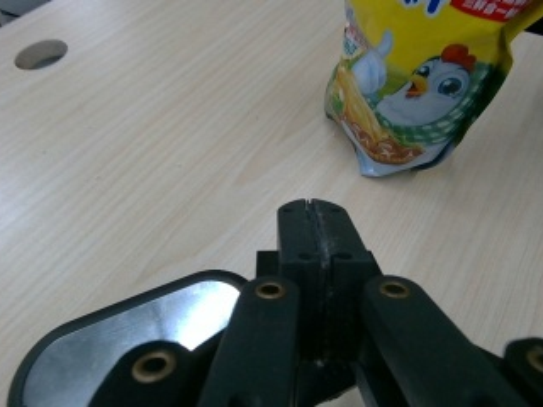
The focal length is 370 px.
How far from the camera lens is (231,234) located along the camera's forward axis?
22.3 centimetres

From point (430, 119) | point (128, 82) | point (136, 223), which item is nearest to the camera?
point (430, 119)

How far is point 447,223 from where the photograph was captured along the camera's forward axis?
217 millimetres

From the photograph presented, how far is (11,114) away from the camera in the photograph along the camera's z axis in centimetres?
30.5

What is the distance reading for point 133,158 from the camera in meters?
0.27

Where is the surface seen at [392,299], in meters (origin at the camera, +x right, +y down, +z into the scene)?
(0.023, 0.018, 0.070)

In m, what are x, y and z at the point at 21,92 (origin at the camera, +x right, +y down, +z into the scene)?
(-0.219, -0.097, 0.322)

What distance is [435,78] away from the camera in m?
0.17

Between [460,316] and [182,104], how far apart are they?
0.801 feet

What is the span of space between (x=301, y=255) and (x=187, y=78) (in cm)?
27.1

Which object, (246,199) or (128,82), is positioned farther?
(128,82)

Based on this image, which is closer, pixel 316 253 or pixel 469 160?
pixel 316 253

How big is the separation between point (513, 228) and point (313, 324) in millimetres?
187

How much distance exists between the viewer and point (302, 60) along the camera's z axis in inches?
12.51

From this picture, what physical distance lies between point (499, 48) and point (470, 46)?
0.038 ft

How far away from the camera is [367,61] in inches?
7.47

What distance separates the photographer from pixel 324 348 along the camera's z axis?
82mm

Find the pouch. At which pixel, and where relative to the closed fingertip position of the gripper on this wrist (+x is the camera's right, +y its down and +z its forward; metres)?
[419, 80], offset (0.057, -0.064, 0.058)
